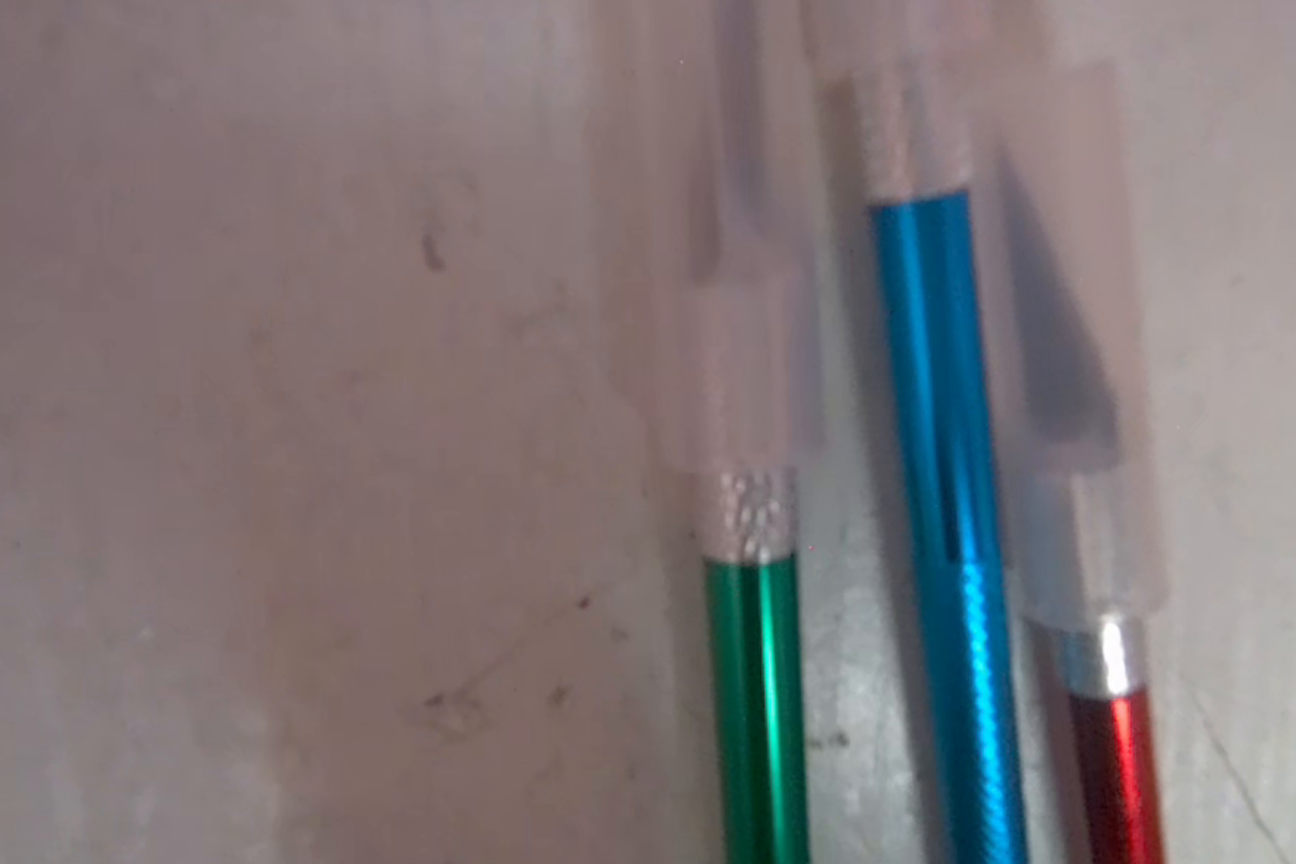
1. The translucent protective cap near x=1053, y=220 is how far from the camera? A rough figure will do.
8 centimetres.
